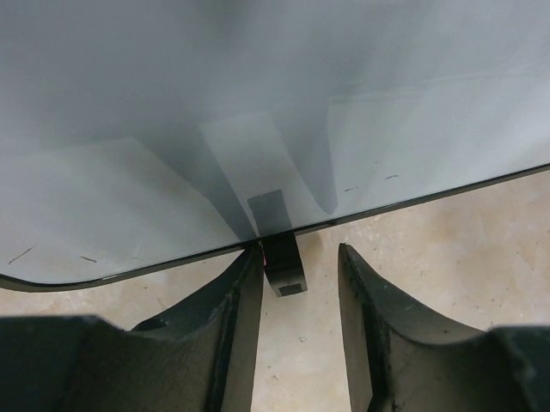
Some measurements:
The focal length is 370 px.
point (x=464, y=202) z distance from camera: 17.1 centimeters
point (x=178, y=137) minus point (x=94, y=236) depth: -3.1 centimeters
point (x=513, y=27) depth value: 5.8 centimeters
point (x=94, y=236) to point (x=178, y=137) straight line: 4.8 centimeters
